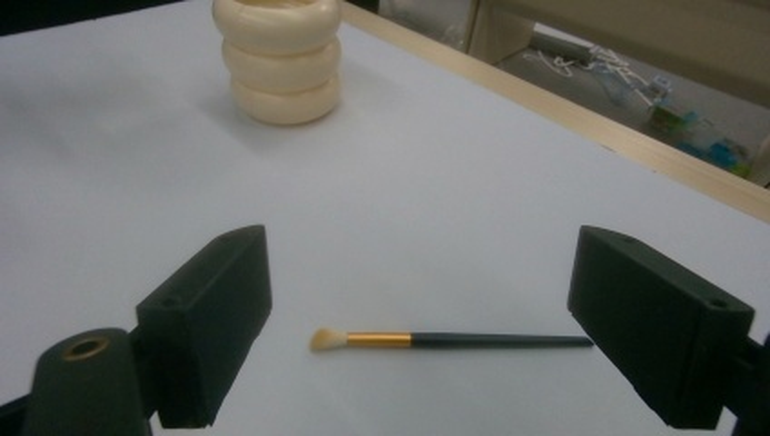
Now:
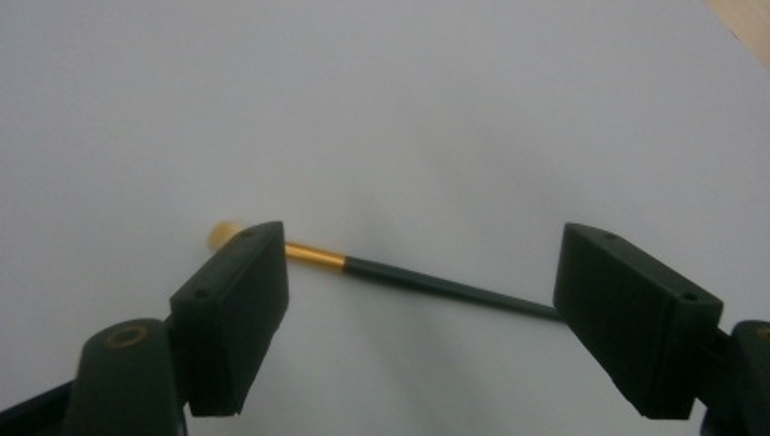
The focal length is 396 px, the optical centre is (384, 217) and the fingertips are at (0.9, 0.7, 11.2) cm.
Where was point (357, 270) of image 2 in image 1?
[421, 341]
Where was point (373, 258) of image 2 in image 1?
[430, 330]
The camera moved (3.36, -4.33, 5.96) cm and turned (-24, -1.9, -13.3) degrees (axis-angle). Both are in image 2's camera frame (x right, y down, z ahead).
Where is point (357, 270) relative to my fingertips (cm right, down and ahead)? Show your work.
Match in image 1: (421, 341)
Lens distortion: small
Without the rotation = (421, 341) rotated by (24, 1.9, 13.3) degrees = (423, 179)
Parallax in y = 179 - 270 = -91 px
Pixels from centre = 179 - 217 = -38 px
Depth = (focal length · move down - pixels from centre · move ahead) / parallax = (396 · (-4.33) - (-38) · 5.96) / (-91) = (-1714.68 - (-226.48)) / (-91) = -1488.2 / (-91) = 16.4 cm
Right of the camera = (x - centre x) · depth / focal length = (357 - 384) · 16.4 / 396 = -1.1 cm
Down from the camera = (y - centre y) · depth / focal length = (270 - 217) · 16.4 / 396 = 2.2 cm
Offset = (right, down, depth) - fingertips = (-1.1, 2.2, 16.4) - (0.9, 0.7, 11.2) = (-2.0, 1.5, 5.2) cm
Between the fingers? no
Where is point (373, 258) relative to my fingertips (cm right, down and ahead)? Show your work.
Match in image 1: (430, 330)
Lens distortion: small
Without the rotation = (430, 330) rotated by (24, 1.9, 13.3) degrees = (434, 171)
Parallax in y = 171 - 258 = -87 px
Pixels from centre = 171 - 217 = -46 px
Depth = (focal length · move down - pixels from centre · move ahead) / parallax = (396 · (-4.33) - (-46) · 5.96) / (-87) = (-1714.68 - (-274.16)) / (-87) = -1440.52 / (-87) = 16.6 cm
Right of the camera = (x - centre x) · depth / focal length = (373 - 384) · 16.6 / 396 = -0.5 cm
Down from the camera = (y - centre y) · depth / focal length = (258 - 217) · 16.6 / 396 = 1.7 cm
Offset = (right, down, depth) - fingertips = (-0.5, 1.7, 16.6) - (0.9, 0.7, 11.2) = (-1.4, 1.0, 5.4) cm
Between the fingers? no
